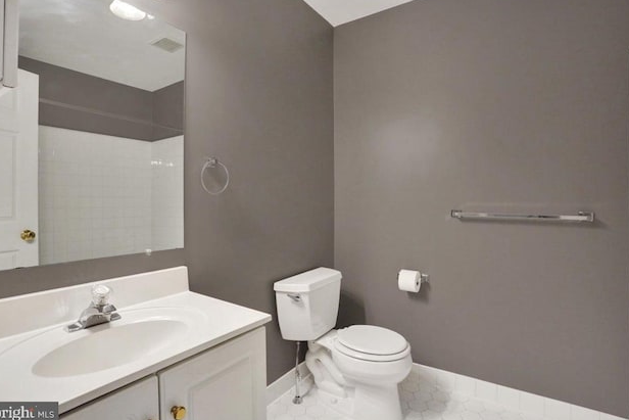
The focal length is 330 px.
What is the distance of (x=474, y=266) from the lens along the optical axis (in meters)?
2.01

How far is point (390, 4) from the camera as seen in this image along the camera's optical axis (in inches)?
86.9

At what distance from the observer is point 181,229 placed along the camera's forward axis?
56.0 inches

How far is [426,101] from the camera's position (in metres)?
2.13

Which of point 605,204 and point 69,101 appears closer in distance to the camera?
point 69,101

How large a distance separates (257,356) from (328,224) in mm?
1401

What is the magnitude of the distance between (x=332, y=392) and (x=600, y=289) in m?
1.54

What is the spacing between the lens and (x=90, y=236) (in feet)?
3.76

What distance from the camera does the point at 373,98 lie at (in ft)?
7.63

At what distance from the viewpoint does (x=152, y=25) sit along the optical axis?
4.29 ft

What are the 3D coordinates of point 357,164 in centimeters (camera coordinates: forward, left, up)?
(240, -32, 33)

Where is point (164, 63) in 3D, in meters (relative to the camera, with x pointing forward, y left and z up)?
(1.37, 0.62, 0.61)

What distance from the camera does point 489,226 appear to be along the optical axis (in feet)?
6.43

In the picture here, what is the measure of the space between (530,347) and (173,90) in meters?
2.26

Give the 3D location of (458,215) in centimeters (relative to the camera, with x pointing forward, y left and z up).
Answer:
(202, -88, -3)

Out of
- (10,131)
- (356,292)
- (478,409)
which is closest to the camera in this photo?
(10,131)

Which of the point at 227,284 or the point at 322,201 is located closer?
the point at 227,284

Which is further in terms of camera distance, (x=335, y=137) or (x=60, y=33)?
(x=335, y=137)

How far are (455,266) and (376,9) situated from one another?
1.79m

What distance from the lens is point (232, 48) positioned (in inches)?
65.2

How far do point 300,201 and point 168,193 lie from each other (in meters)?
0.91

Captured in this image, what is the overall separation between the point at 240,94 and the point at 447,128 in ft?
4.17

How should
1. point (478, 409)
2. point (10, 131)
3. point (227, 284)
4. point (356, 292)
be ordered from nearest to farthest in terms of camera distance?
point (10, 131) → point (227, 284) → point (478, 409) → point (356, 292)
